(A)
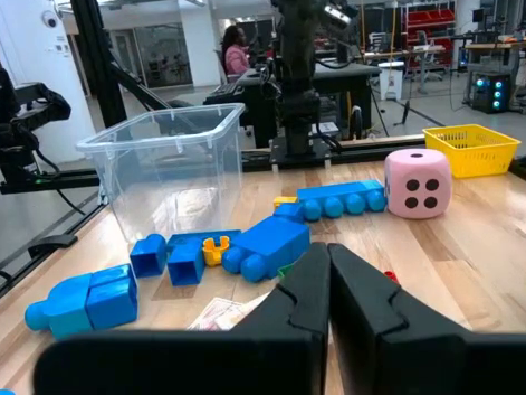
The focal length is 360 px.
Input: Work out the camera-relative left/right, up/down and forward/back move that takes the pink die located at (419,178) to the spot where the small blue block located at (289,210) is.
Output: 17.0 centimeters left; 4.3 centimeters down; 1.6 centimeters forward
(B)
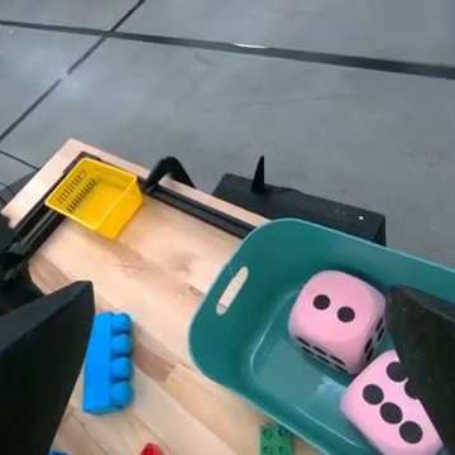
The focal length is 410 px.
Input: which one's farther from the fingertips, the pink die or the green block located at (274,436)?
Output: the green block
